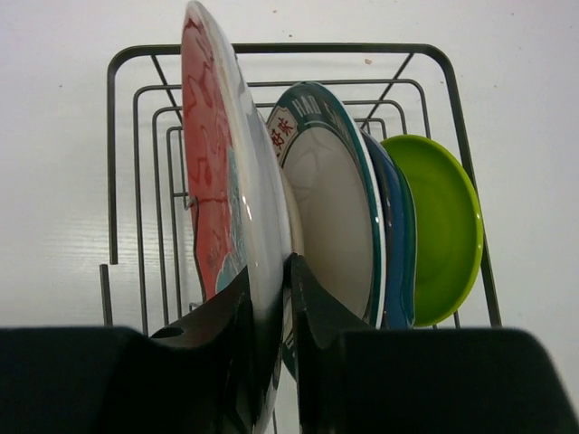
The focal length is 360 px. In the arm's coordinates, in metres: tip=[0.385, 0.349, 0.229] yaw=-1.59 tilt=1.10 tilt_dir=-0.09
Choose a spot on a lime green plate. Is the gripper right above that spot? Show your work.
Lime green plate: pixel (449, 221)
Where the gripper would land: (260, 285)
Gap right in the image: about 0.124 m
Gap up in the image: about 0.036 m
Image right, in the arm's axes = (cos(yaw), sin(yaw)) = (cos(-1.59), sin(-1.59)) = (-0.019, -1.000)
Image up, in the arm's axes = (-sin(yaw), cos(yaw)) = (1.000, -0.019)
Move = gap right * image right + gap up * image up = 0.124 * (-0.019, -1.000) + 0.036 * (1.000, -0.019) = (0.034, -0.125) m
Target = tip + move = (0.385, 0.349) + (0.034, -0.125) = (0.419, 0.224) m
Distance to move = sqrt(0.034^2 + (-0.125)^2) = 0.130 m
Lined up (within 0.02 m)? 0.130 >= 0.02, so no
